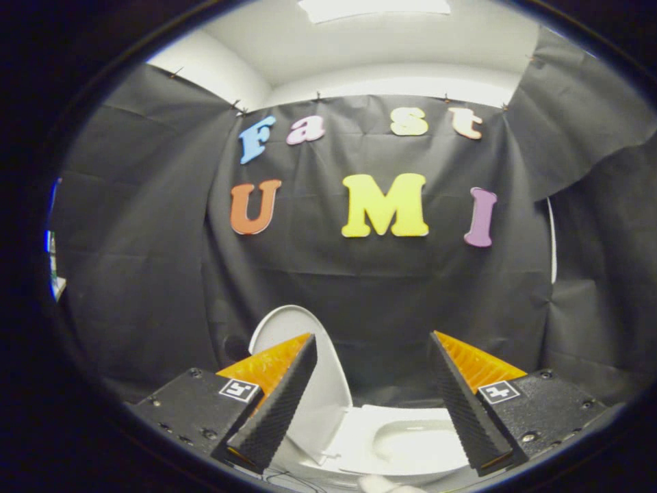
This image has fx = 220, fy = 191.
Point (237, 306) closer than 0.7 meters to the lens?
No.
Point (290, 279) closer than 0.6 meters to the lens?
No.
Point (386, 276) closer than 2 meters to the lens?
Yes.
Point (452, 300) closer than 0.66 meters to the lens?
No.
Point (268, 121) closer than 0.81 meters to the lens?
No.
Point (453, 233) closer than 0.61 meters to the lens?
No.
